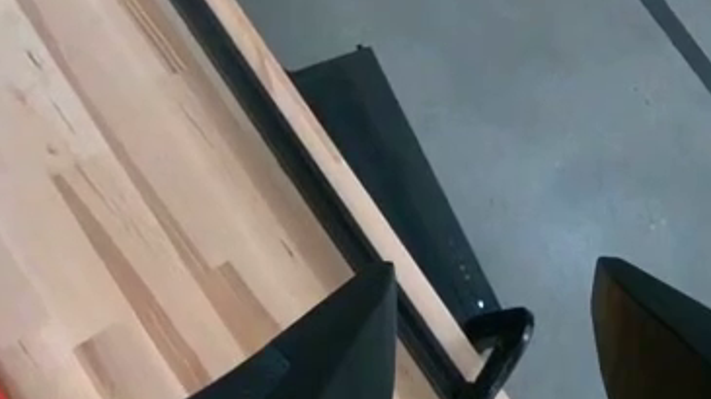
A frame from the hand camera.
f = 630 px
1. Give the depth of the surface at column 581, row 388 relative to the camera.
Options: 54.6 inches | 25.9 inches | 37.6 inches
54.6 inches
2. In this photo, does the surface at column 382, row 357 lie less than 1.6 inches from the point the shot was taken from?
Options: No | Yes
No
3. Depth to the surface at column 121, row 205, please.
Options: 18.6 inches | 11.8 inches
18.6 inches
